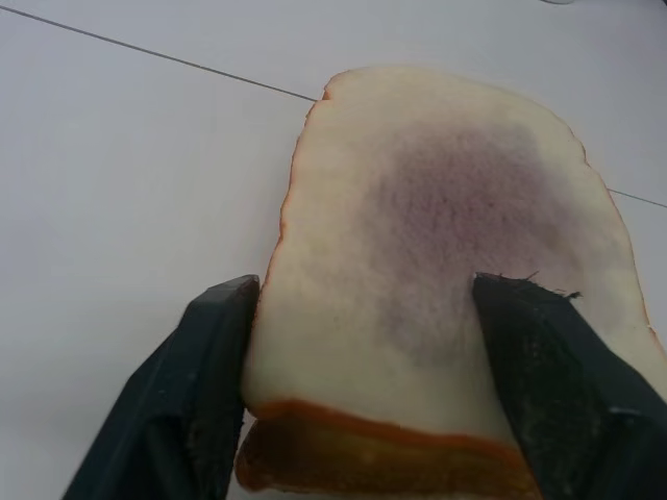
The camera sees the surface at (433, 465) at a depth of 0.083 meters.
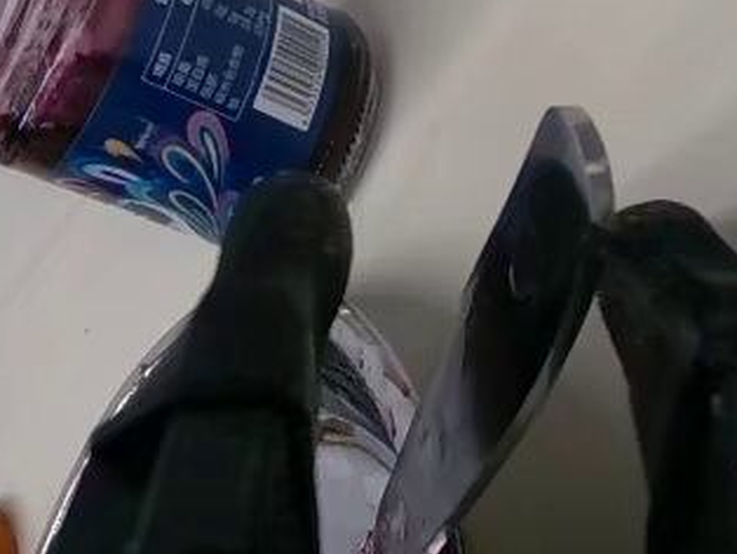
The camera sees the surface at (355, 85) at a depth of 0.197 meters.
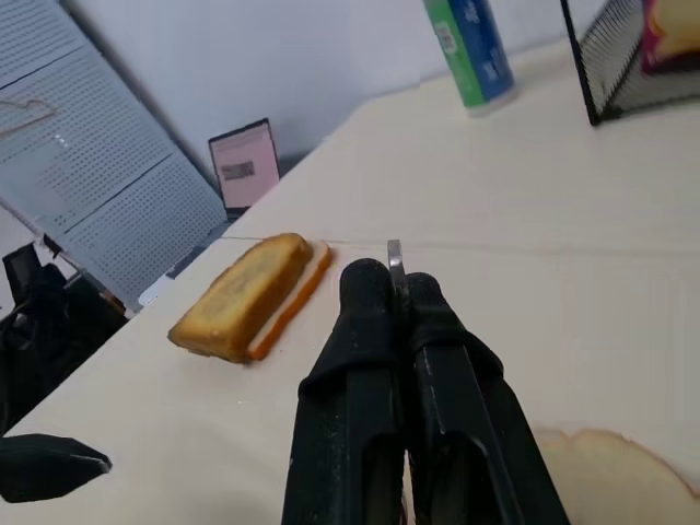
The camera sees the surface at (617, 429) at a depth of 0.175 meters.
